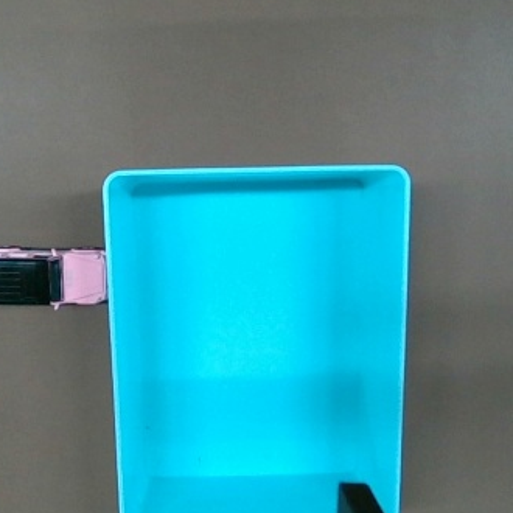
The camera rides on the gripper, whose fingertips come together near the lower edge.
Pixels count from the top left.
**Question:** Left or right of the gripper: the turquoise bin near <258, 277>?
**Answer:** right

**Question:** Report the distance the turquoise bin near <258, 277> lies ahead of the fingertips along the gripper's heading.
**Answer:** approximately 0.407 m

